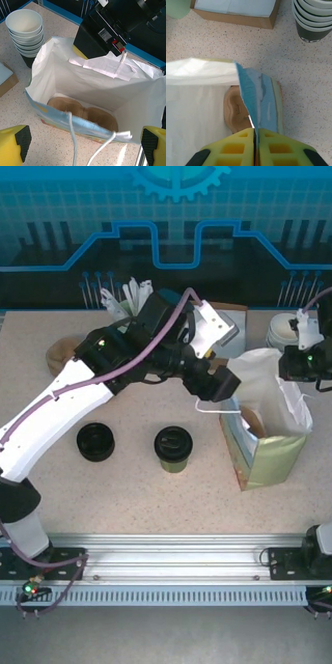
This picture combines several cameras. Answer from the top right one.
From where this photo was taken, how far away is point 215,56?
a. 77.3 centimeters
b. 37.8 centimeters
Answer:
b
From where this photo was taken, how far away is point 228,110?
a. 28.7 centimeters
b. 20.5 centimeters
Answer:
a
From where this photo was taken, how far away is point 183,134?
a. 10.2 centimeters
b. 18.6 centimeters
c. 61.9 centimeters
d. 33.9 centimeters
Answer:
b
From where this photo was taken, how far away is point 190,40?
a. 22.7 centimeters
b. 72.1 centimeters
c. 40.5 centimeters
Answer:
c
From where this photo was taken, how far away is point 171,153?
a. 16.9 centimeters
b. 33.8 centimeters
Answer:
a
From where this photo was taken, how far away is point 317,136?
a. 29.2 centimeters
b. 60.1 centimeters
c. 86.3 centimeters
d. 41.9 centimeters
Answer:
a
